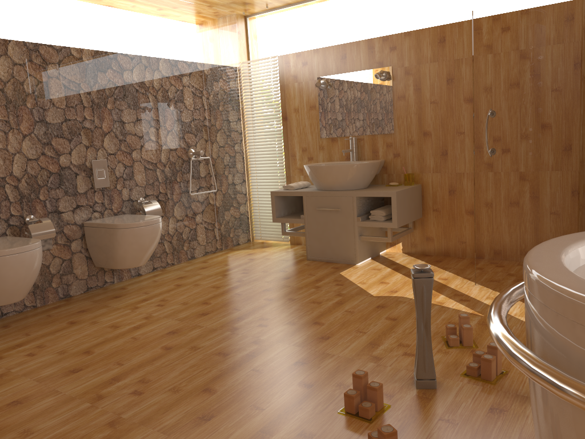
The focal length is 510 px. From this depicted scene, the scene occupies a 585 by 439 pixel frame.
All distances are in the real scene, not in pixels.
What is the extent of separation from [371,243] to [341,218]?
35 cm

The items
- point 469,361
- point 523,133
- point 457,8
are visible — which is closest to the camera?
point 469,361

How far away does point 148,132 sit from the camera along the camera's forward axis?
13.2ft

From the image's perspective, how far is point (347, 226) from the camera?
12.8 feet

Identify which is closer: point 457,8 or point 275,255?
point 457,8

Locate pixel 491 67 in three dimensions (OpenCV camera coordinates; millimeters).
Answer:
(1162, -885, 2956)

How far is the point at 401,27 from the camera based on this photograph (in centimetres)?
406

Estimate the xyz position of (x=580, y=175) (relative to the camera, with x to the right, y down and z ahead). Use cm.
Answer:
(130, -20, 229)

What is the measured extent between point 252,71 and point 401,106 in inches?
61.3

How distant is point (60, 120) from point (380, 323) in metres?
2.48

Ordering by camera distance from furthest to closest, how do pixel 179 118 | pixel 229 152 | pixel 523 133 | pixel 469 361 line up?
pixel 229 152 → pixel 179 118 → pixel 523 133 → pixel 469 361

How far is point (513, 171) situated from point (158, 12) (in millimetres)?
2937

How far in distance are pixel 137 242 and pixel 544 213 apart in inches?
104

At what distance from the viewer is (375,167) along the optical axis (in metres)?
3.94

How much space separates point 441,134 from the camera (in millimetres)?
3874

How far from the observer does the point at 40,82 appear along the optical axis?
3.29 metres

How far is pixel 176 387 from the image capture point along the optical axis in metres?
2.10

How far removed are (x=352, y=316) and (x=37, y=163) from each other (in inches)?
88.1

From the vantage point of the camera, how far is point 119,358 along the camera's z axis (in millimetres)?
2440

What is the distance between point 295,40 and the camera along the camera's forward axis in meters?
4.64

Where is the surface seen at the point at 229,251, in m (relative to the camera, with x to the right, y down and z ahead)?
(-0.58, 0.30, 4.71)

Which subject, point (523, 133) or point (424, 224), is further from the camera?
point (424, 224)
